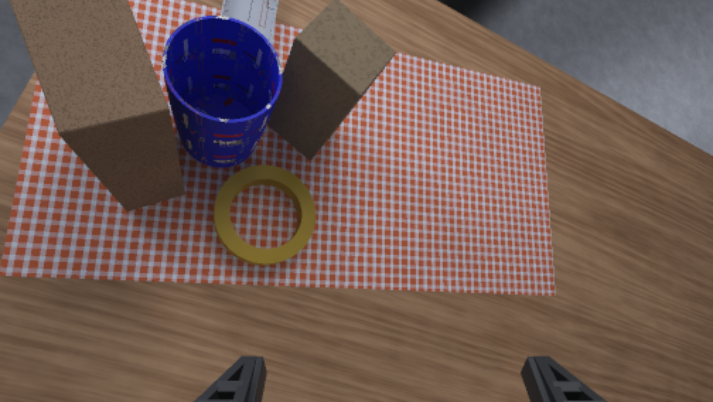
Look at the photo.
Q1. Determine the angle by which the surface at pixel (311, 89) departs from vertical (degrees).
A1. About 0°

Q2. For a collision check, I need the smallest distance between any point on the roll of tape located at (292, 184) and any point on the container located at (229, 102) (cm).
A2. About 1 cm

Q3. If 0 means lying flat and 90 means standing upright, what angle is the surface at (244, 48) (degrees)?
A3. About 89°

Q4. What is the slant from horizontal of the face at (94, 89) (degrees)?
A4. About 0°

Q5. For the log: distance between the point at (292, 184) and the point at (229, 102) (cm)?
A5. About 12 cm

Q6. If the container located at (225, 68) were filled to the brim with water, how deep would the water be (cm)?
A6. About 13 cm

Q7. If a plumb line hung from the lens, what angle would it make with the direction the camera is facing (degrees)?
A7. About 24°

